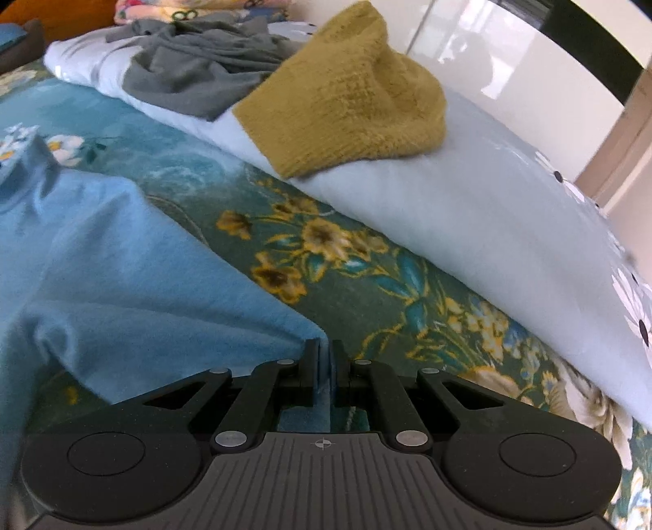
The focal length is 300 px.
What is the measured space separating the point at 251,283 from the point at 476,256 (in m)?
0.177

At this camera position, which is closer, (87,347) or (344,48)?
(87,347)

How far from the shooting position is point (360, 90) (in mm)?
215

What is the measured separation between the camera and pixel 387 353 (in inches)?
7.15

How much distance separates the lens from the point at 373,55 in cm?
21.9

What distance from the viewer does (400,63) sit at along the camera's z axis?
0.848 feet

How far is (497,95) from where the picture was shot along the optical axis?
1.050 metres

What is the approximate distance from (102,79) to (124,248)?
36.5cm

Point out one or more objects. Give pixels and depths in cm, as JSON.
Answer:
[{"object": "grey garment", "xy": [195, 69], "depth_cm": 23.2}, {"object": "mustard knit garment", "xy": [346, 94], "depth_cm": 21.1}, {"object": "pale blue duvet", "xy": [489, 228], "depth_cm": 22.5}]

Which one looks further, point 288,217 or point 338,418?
point 288,217

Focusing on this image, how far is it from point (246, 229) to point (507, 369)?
226 millimetres

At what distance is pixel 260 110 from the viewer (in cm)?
22.3

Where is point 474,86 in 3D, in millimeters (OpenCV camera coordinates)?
(706, -899, 1079)

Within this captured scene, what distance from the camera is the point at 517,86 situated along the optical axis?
973 mm

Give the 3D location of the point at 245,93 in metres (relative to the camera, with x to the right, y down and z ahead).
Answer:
(-0.073, -0.177, 0.245)

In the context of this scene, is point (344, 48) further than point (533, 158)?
No

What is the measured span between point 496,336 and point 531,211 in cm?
19.6

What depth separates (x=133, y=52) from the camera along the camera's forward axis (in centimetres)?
27.0
